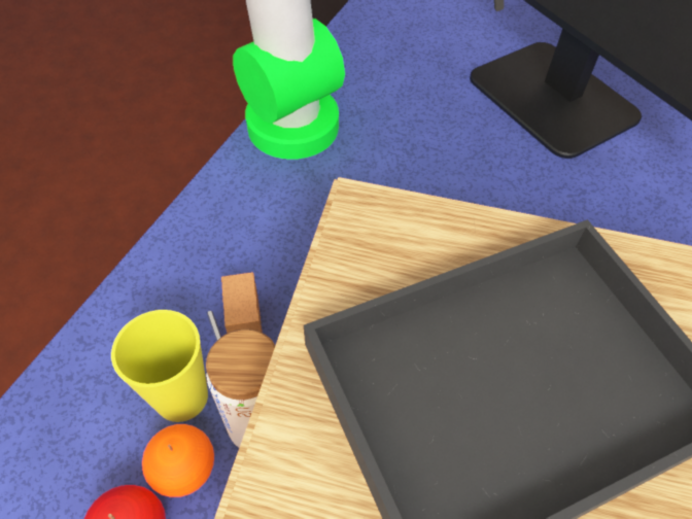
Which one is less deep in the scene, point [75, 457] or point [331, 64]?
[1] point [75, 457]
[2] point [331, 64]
1
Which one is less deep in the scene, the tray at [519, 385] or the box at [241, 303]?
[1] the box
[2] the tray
2
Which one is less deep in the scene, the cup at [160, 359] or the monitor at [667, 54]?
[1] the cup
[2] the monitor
1
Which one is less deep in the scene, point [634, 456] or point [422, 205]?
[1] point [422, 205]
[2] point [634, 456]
2
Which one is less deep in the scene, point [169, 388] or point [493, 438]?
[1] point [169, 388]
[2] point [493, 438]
2
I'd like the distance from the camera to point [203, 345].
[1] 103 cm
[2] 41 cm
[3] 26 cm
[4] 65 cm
4
